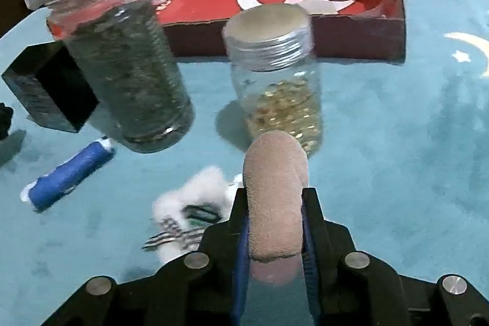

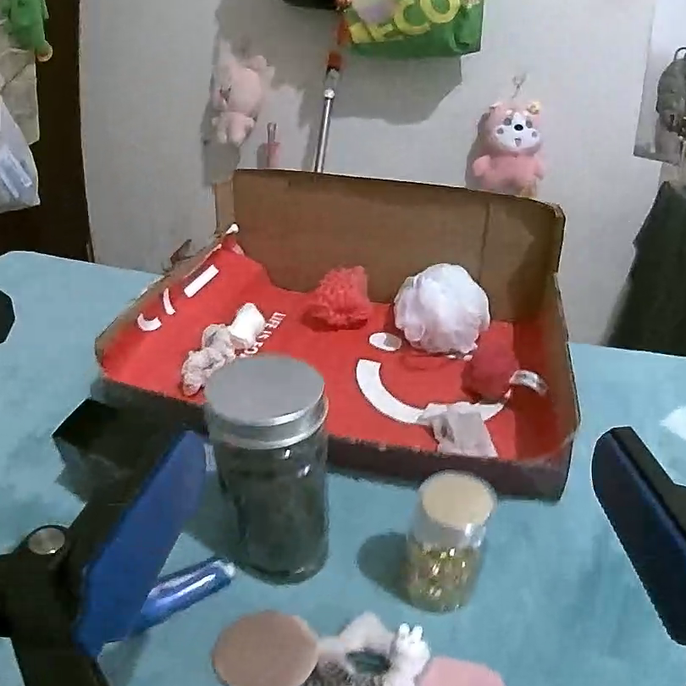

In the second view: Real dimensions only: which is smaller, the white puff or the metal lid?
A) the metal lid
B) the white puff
A
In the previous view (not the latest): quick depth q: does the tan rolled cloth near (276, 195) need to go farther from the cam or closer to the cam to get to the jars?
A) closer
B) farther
B
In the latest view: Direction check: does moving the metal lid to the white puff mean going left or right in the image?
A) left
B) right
B
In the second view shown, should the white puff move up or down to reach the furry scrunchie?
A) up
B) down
B
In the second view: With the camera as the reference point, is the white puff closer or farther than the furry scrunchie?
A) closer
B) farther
B
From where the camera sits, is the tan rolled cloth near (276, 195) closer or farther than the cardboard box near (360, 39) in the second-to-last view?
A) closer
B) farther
A
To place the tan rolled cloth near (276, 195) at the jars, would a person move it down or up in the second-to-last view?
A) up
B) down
A
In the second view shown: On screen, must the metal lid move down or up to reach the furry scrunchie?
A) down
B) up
A
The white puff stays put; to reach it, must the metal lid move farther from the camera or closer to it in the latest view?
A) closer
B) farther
B
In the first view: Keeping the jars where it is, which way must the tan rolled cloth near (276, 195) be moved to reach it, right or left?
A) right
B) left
B
